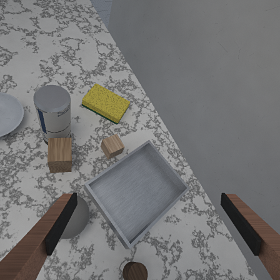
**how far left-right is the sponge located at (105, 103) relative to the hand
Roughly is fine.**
8 centimeters to the left.

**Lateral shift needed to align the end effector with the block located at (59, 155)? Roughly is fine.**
14 centimeters to the left.

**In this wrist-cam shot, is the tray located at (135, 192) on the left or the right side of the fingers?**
Left.

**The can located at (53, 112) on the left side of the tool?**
Yes.

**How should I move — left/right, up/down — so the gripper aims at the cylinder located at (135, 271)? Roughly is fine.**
1 centimeter to the left, then 22 centimeters down.

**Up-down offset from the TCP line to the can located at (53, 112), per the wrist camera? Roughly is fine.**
2 centimeters up.

